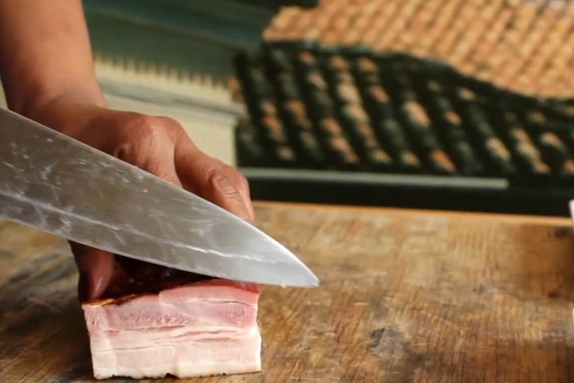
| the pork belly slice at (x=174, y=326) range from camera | 22.5 inches. |
